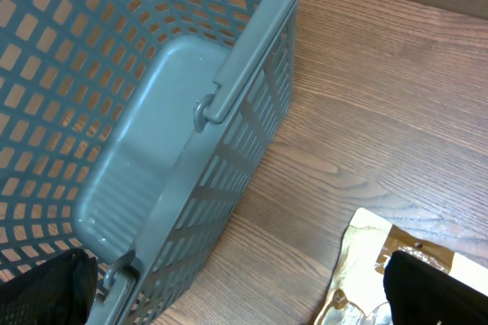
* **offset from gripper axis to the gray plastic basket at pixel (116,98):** left 175 millimetres; down 33 millimetres
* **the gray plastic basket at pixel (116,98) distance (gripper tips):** 405 millimetres
